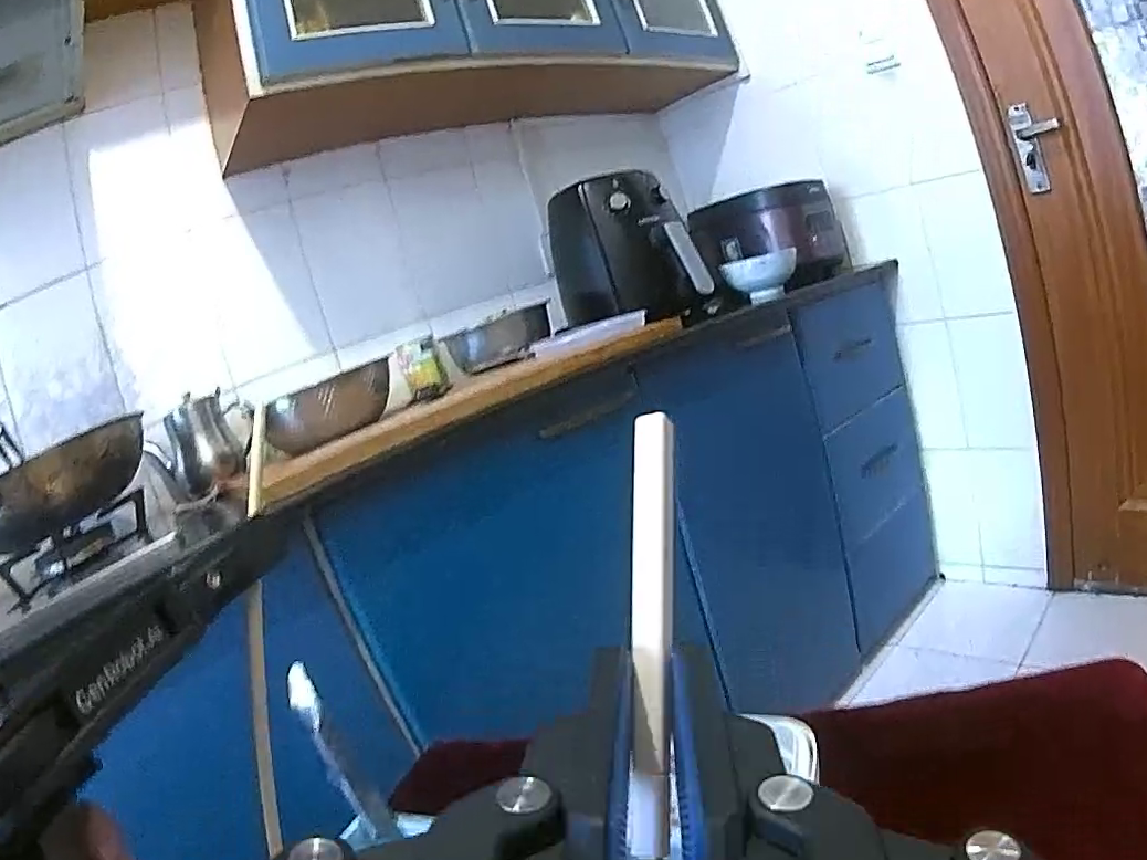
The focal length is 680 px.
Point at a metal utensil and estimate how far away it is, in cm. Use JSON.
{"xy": [498, 341], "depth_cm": 109.4}
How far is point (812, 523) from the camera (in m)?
1.205
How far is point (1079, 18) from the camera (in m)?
0.834
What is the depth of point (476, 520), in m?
0.761
